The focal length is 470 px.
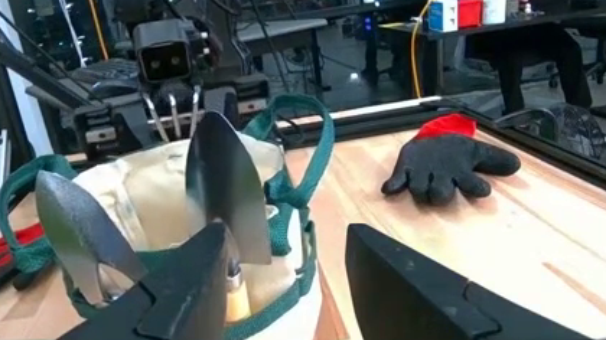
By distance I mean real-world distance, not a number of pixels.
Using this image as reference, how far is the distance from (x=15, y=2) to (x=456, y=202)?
3845 mm

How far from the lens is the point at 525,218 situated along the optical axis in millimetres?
502

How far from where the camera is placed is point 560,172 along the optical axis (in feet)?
1.95

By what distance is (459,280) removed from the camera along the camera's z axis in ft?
0.26

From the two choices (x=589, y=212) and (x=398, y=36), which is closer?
(x=589, y=212)

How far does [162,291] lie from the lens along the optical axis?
0.229 ft

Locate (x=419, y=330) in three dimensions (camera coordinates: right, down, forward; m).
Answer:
(0.017, 0.025, 0.074)

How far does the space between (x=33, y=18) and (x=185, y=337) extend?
4.03m

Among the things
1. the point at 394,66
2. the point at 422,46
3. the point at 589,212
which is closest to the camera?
the point at 589,212

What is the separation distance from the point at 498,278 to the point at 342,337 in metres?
0.15

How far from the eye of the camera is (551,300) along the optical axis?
38.4 cm

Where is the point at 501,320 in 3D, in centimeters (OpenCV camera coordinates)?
(2.6, 2.0, 6.6)

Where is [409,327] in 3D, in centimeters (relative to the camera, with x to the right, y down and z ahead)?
(1.7, 2.5, 7.7)

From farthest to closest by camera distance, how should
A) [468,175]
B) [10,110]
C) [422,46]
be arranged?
[422,46] > [10,110] > [468,175]

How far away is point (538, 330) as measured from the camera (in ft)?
0.21

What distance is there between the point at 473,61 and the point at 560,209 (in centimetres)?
322.1

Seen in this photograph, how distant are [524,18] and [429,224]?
2526 millimetres

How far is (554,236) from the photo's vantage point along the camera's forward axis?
466 millimetres

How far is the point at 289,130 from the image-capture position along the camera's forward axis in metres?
0.83

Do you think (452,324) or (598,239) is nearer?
(452,324)

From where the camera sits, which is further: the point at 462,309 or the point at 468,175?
the point at 468,175

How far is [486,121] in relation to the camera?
74.2cm

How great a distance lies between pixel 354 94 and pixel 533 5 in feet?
4.01
